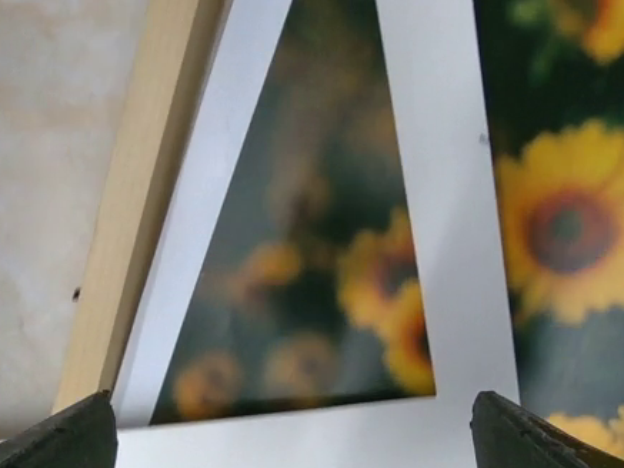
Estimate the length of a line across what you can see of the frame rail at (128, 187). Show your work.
Real span ≈ 2.0 cm
Edge pixels: (105, 181), (169, 198)
Span in the image = √((169 − 105)² + (198 − 181)²) = 66 px
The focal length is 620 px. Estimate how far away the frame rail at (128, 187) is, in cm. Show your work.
Distance from the camera = focal length × real span ÷ span in the image = 620 × 2.0 ÷ 66 = 18.8 cm
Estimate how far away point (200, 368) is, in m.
0.22
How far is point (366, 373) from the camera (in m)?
0.21
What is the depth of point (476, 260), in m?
0.19
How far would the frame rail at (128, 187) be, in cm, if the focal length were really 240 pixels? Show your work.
Distance from the camera = focal length × real span ÷ span in the image = 240 × 2.0 ÷ 66 = 7.3 cm
